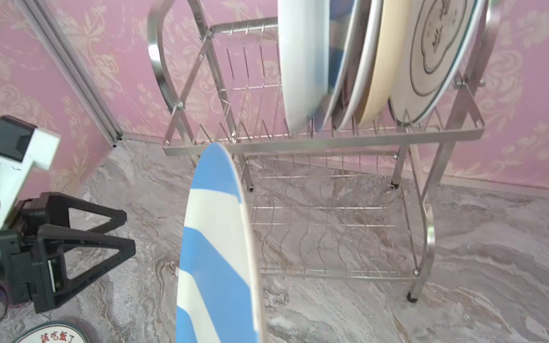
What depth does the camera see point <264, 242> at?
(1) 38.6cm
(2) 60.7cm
(2) 60.7cm
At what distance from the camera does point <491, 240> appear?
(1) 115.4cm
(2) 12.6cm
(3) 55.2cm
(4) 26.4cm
(3) 55.2cm
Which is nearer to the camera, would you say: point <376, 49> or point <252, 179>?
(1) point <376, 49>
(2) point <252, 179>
(1) point <376, 49>
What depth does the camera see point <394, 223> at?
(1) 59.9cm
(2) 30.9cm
(1) 59.9cm
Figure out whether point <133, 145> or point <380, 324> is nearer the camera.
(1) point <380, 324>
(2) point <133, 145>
(1) point <380, 324>
